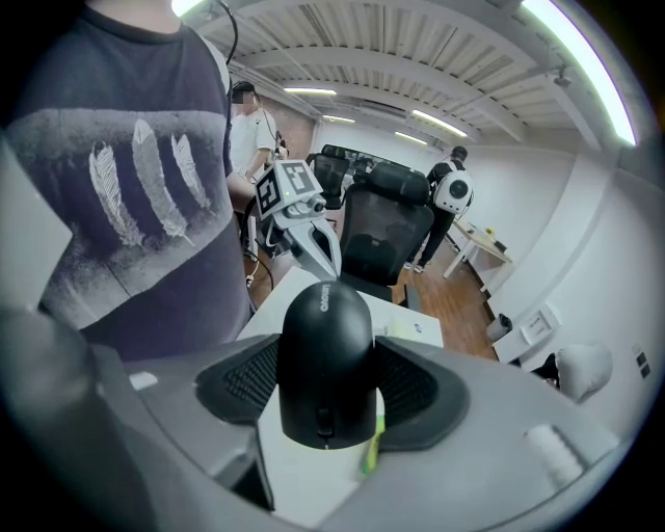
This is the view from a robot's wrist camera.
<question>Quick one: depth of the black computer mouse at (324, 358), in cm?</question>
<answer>Roughly 9 cm.</answer>
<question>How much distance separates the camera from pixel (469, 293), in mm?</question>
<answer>About 1981 mm.</answer>
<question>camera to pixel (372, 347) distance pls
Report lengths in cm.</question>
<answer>Around 10 cm.</answer>
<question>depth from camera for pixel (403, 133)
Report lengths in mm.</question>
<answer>About 3709 mm.</answer>
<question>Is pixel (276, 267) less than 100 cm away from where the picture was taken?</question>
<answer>No.</answer>
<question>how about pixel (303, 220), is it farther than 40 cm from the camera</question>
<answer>No.</answer>
